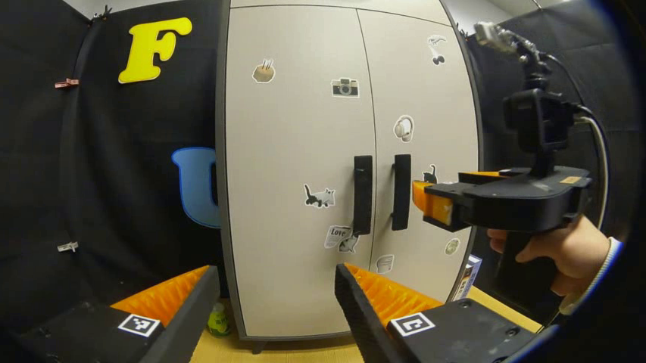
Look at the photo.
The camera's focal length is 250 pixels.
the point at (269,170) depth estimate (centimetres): 39
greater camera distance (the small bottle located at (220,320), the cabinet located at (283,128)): small bottle
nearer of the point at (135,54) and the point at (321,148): point at (321,148)
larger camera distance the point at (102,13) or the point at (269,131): point at (102,13)
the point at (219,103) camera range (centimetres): 36
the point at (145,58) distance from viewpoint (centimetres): 59
